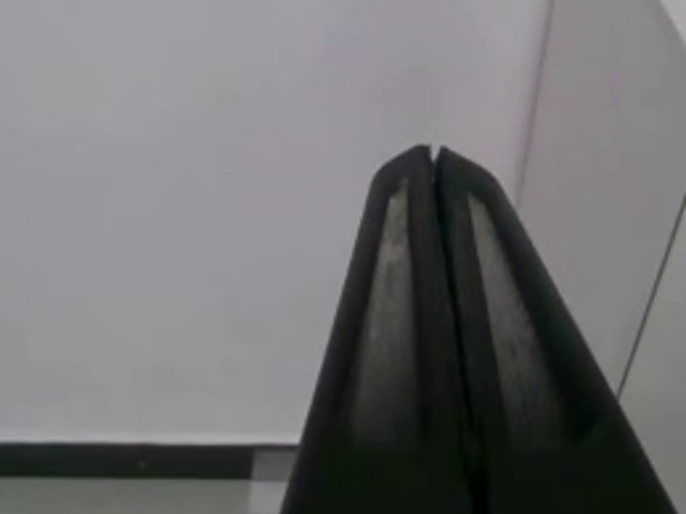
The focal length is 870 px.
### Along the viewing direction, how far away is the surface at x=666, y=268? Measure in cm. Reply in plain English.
In this image, the depth of the surface at x=666, y=268 is roughly 44.8 centimeters.

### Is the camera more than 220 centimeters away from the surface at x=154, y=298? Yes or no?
No.

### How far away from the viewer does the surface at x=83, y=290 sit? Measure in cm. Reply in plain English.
Along the camera's viewing axis, the surface at x=83, y=290 is 92.2 centimeters out.

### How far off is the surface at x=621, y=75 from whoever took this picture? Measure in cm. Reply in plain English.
Seen from the camera, the surface at x=621, y=75 lies at a depth of 50.1 centimeters.

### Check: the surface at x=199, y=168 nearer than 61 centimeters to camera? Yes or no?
No.

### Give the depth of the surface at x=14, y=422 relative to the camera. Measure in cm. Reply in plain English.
From the lens, the surface at x=14, y=422 is about 109.0 centimeters away.

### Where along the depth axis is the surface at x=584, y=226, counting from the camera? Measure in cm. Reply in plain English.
The surface at x=584, y=226 sits 59.4 centimeters from the camera.

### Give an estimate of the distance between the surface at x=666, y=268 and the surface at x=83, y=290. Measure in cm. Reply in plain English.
Measured in 3D, the distance from the surface at x=666, y=268 to the surface at x=83, y=290 is 64.7 centimeters.

